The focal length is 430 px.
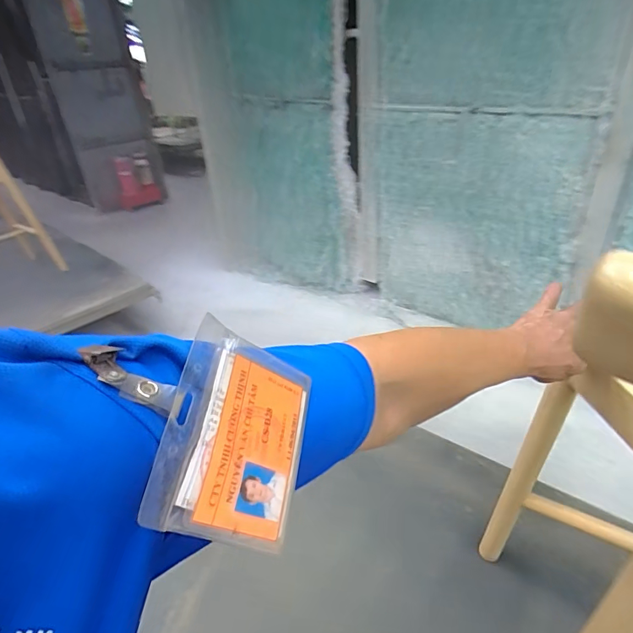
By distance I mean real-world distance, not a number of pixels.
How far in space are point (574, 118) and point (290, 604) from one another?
5.450 feet

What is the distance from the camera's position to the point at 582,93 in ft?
4.70

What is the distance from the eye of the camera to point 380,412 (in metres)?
0.32

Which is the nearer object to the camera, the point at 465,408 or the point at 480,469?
the point at 480,469

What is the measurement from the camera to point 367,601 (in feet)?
2.78

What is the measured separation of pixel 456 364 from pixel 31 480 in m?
0.31

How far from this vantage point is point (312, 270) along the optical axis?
2.66m

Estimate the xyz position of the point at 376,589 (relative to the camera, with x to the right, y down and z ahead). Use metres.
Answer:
(0.121, 0.549, 0.861)

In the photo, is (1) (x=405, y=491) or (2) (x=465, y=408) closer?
(1) (x=405, y=491)

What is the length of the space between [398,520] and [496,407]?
94.0 cm

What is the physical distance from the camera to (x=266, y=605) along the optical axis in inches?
33.41

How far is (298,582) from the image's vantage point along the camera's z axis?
0.88 meters

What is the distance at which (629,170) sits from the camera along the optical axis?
4.693 ft

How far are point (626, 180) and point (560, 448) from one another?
3.198ft

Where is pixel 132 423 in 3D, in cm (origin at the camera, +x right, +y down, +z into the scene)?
(-7.9, 4.6, 18.5)

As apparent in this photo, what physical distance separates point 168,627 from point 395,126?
1920 mm

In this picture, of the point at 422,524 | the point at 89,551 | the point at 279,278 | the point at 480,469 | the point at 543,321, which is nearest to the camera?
the point at 89,551

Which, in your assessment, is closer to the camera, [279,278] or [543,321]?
[543,321]

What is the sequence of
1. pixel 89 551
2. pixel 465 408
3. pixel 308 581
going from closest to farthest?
pixel 89 551 < pixel 308 581 < pixel 465 408

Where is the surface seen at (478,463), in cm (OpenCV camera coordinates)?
(42.2, 38.5, 111.7)

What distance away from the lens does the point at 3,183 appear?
2036 millimetres

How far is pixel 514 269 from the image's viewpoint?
186.1cm

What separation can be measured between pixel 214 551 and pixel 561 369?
79.1 cm
